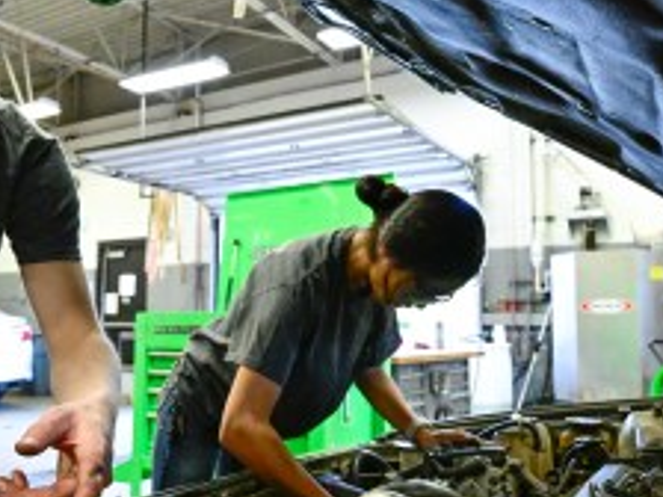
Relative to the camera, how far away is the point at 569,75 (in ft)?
4.06

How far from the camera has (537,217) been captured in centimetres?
775

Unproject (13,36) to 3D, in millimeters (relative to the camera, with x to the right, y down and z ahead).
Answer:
(-3605, -2379, 8652)

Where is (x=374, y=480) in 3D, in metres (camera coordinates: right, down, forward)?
(0.08, 0.50, 1.72)

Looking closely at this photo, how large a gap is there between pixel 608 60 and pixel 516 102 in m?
0.48

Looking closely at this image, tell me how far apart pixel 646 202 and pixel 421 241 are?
6169 mm

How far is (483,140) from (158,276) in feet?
13.3

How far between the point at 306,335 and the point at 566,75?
37.5 inches

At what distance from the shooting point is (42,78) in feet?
34.9

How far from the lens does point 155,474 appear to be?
2300 millimetres

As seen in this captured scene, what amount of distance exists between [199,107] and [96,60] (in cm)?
135

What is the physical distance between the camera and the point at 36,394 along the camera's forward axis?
9.88 m

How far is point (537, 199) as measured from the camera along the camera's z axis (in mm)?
7780

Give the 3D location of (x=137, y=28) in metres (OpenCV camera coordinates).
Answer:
(-2.23, -2.49, 8.87)

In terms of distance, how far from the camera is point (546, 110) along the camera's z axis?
60.6 inches

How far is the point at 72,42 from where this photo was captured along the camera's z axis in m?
9.11

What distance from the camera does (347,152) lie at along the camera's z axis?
7.21 m

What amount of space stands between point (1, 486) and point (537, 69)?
0.98 m
